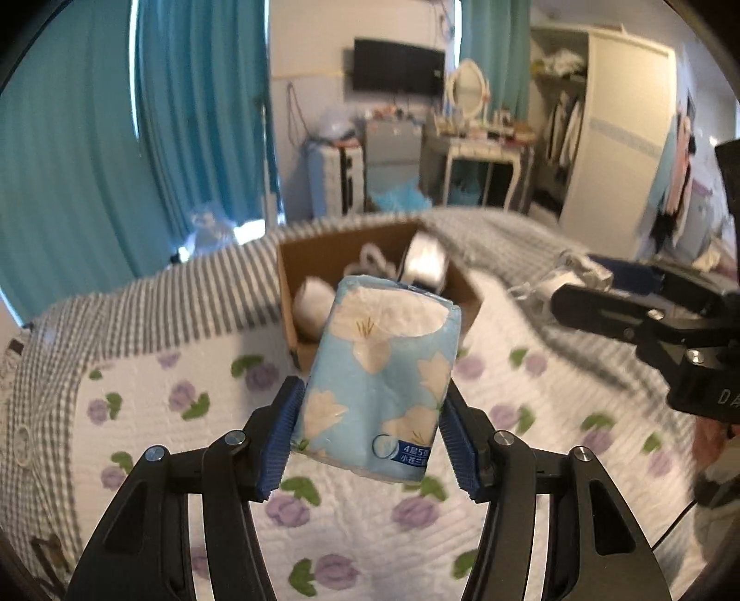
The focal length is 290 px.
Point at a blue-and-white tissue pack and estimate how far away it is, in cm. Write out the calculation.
Location: (376, 389)
Opposite edges: (314, 360), (444, 397)
Apparent size = √((444 − 314)² + (397 − 360)²) = 135 px
Actual size ≈ 5.0 cm
Distance = focal length × actual size ÷ apparent size = 290 × 5.0 ÷ 135 = 10.7 cm
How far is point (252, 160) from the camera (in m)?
1.722
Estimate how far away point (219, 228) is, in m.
1.335
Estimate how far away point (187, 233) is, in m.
1.804
